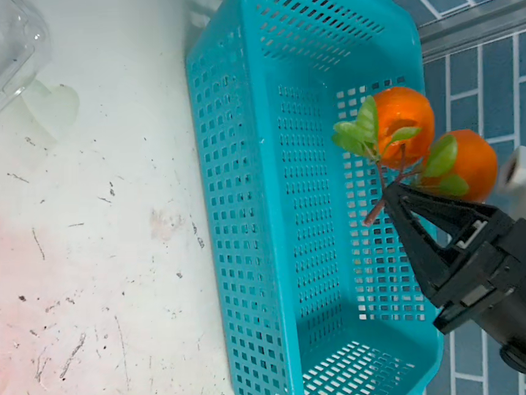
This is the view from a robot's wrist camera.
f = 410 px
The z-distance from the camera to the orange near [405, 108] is 0.329 m.
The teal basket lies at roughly 0.385 m from the camera.
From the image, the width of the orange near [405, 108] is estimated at 0.048 m.
